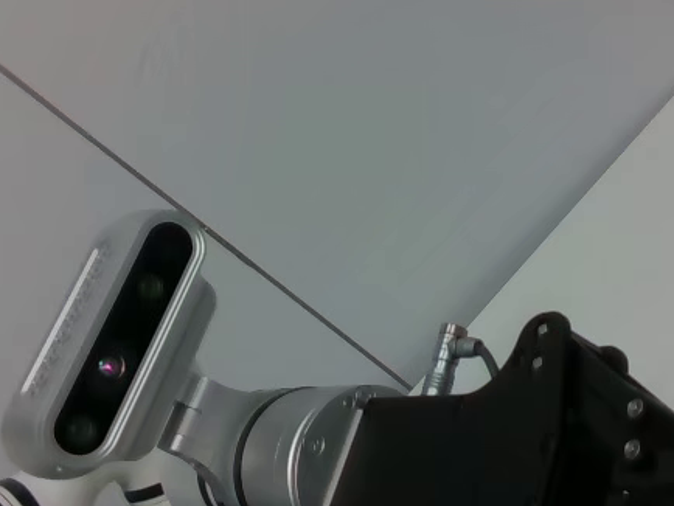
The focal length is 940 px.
**Calculate the distance from pixel (36, 97) to pixel (160, 252). In millimetres, please.**
Approximately 444 mm.

**Check whether the distance from the camera to pixel (275, 246) is below 2000 mm.**
Yes.

**Need the closer of pixel (128, 407) and pixel (53, 256) to the camera.**
Pixel (128, 407).

**Find the distance between pixel (642, 294) and pixel (53, 256). In millimetres, please.**
Approximately 414 mm.

**What distance separates pixel (160, 252) from the camera in millimetres?**
Approximately 263 mm.

**Pixel (128, 407) and pixel (142, 83): distance in millimetres?**
Approximately 456 mm.

